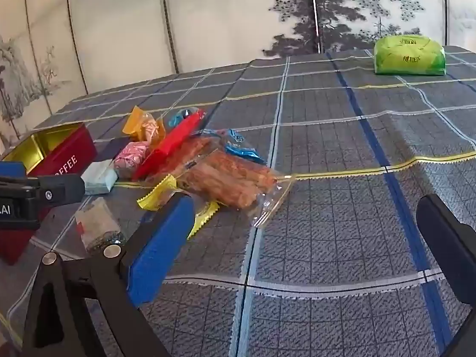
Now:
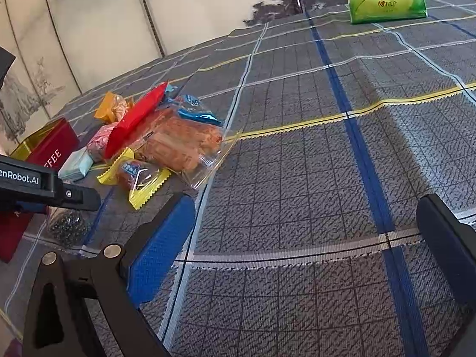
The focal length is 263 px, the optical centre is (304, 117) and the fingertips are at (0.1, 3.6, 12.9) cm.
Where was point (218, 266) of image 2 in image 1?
[283, 295]
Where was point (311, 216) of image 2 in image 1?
[363, 256]
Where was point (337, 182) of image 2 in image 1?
[384, 228]
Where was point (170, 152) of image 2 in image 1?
[221, 187]
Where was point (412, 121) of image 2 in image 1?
[440, 179]
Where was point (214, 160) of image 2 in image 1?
[271, 200]
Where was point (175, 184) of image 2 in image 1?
[225, 217]
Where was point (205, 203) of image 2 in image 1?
[261, 232]
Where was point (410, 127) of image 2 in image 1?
[439, 184]
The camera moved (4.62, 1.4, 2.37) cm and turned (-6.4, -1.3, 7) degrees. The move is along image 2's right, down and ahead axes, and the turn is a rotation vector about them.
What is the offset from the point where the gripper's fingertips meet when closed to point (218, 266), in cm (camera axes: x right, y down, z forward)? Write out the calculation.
In image 1: (283, 295)
Lens distortion: too large to triangulate
Estimated depth ≈ 11.2 cm
Right of the camera ≈ -4.3 cm
Down from the camera ≈ 7.5 cm
Offset = (right, down, depth) - fingertips = (-4.3, 7.5, 11.2) - (0.1, 3.6, 12.9) = (-4.4, 3.9, -1.7) cm
Between the fingers? no
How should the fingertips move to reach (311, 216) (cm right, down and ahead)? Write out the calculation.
In image 1: (363, 256)
Lens distortion: too large to triangulate
Estimated depth ≈ 13.0 cm
Right of the camera ≈ 0.3 cm
Down from the camera ≈ 5.1 cm
Offset = (right, down, depth) - fingertips = (0.3, 5.1, 13.0) - (0.1, 3.6, 12.9) = (0.2, 1.5, 0.1) cm
Between the fingers? maybe
